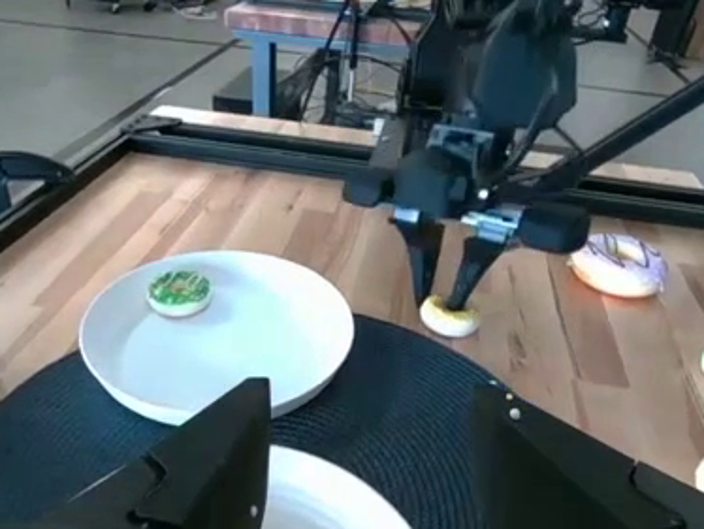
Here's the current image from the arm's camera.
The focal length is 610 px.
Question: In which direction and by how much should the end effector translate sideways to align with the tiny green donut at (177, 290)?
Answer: 12.9 cm left

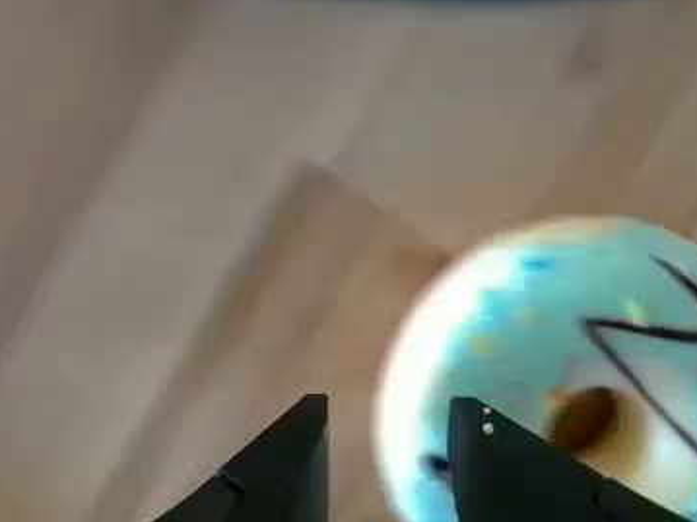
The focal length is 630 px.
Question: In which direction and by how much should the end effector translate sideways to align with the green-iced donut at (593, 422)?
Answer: 3.9 cm right

